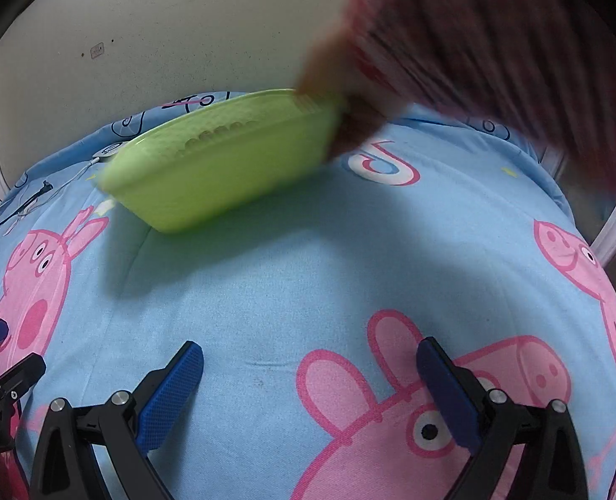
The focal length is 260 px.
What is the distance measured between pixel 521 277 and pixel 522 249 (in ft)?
0.11

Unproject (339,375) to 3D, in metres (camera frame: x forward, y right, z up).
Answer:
(0.101, 0.014, -0.053)

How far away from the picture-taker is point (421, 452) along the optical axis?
0.07 m

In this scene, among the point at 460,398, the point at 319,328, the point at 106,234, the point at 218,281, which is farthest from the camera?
the point at 106,234

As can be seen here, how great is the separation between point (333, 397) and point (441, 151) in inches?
11.37

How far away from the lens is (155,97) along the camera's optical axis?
1.034ft

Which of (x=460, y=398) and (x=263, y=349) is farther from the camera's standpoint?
(x=263, y=349)

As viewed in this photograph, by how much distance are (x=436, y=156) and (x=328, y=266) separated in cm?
20.9

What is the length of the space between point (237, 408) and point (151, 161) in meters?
0.12

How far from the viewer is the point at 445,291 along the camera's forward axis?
129 mm

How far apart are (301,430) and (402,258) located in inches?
4.27

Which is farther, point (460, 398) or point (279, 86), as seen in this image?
point (279, 86)

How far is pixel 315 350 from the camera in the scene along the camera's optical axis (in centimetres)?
10.9

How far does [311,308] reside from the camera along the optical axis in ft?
0.41

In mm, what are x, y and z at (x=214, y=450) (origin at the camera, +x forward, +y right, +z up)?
(77, -39, -81)

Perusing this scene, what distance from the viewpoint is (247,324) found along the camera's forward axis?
118 millimetres

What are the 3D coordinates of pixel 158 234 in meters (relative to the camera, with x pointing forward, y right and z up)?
(0.168, -0.109, 0.013)

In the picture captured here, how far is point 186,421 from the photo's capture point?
0.277 feet

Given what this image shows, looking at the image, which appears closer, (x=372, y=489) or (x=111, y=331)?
(x=372, y=489)

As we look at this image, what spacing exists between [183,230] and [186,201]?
0.121 ft

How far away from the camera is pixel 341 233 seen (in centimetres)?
16.1

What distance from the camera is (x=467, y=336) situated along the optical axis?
0.11 metres

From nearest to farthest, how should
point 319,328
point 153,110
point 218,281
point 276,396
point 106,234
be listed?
point 276,396
point 319,328
point 218,281
point 106,234
point 153,110
